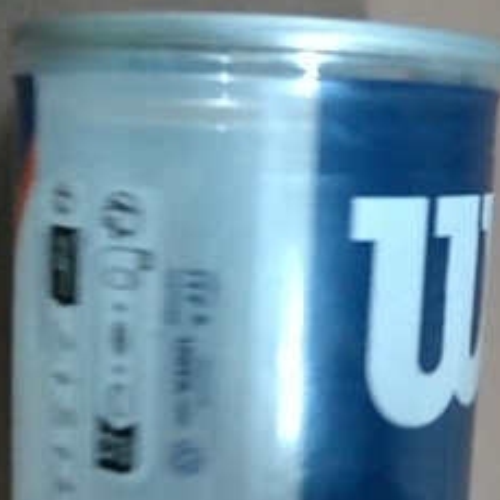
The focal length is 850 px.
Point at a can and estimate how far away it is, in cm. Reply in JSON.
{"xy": [245, 376], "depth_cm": 11.5}
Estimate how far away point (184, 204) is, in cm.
11.3
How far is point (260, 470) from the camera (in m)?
0.116
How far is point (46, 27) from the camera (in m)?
0.120
